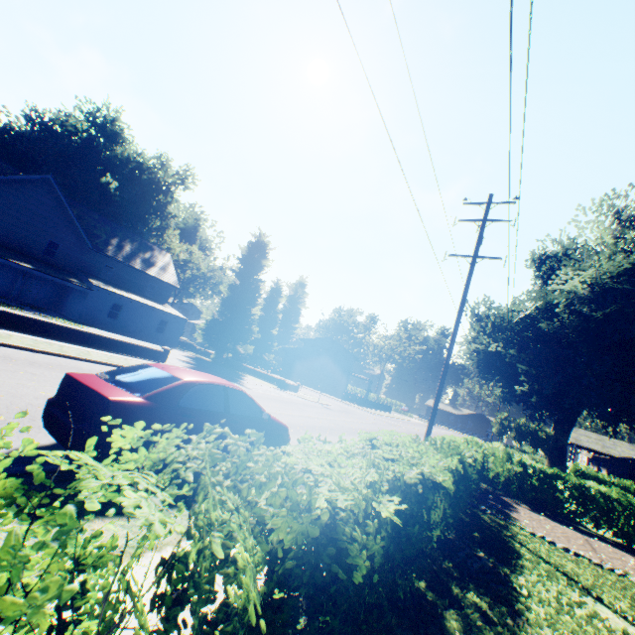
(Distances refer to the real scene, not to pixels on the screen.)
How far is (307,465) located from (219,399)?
3847 millimetres

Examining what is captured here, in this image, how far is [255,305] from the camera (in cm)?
3597

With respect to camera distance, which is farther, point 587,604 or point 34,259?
point 34,259

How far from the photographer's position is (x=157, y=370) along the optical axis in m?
5.55

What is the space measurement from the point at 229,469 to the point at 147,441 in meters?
3.82

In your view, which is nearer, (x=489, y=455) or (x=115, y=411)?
(x=115, y=411)

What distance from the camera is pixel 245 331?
35312 millimetres

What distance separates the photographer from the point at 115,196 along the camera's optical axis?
124 feet

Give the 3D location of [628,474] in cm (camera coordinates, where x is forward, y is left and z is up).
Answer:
(3581, -3509, -1774)

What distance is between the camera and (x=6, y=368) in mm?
8016

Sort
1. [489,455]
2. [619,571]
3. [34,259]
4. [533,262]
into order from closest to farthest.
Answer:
[619,571], [489,455], [34,259], [533,262]

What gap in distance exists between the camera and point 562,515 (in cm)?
1316

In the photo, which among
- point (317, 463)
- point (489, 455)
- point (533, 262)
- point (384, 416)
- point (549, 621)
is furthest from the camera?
point (384, 416)

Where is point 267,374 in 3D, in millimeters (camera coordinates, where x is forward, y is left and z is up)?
(32531, 5134, -5845)

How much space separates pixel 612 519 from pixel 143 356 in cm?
2237

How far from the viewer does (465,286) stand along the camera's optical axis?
42.7 ft

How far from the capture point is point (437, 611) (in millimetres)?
4020

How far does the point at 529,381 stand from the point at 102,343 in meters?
32.0

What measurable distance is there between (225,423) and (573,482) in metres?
15.2

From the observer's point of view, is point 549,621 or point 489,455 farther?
point 489,455

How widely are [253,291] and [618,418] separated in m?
34.8

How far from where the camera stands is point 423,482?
3408 millimetres

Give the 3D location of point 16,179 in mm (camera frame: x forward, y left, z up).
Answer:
(26516, 25148, 11559)
